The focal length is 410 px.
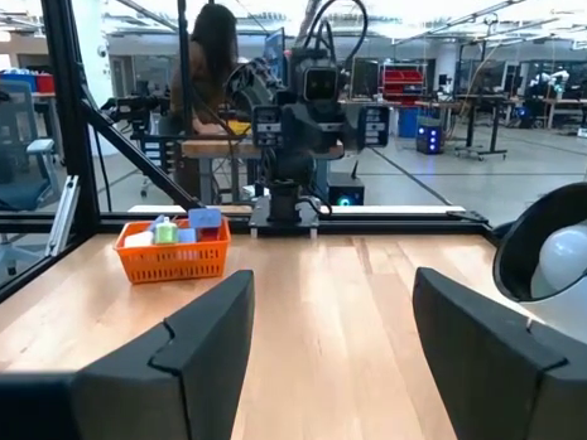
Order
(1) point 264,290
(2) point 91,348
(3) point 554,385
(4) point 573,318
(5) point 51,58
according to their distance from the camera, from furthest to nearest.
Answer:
(5) point 51,58 > (1) point 264,290 > (2) point 91,348 > (4) point 573,318 > (3) point 554,385

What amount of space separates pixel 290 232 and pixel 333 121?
25.7cm

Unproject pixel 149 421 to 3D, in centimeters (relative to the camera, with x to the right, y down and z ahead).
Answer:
(-1.7, 2.4, 5.0)

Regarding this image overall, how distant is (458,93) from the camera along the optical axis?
5.42 meters

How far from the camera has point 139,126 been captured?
2.18 m

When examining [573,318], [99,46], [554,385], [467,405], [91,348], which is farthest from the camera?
[99,46]

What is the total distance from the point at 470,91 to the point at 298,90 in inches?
218.89

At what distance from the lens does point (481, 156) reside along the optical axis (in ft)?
18.48

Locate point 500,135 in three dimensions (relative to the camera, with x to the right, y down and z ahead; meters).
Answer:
(2.996, -1.225, 5.853)

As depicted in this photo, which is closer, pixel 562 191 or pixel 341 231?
pixel 562 191

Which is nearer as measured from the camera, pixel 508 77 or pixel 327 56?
pixel 327 56

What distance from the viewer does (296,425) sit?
326 mm

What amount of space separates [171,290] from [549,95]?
6104 millimetres

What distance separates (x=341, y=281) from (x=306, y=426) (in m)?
0.26

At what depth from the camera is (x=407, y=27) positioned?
5.05m

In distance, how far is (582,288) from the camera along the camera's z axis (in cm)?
27.2

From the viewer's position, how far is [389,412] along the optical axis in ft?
1.11

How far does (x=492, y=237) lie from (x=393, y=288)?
271mm

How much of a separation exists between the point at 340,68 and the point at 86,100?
440 mm

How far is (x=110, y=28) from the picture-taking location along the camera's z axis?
14.384ft

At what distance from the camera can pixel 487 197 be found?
3952 mm

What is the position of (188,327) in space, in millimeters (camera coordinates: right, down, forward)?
(-18, 19, 73)

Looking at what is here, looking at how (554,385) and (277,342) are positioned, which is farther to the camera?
(277,342)
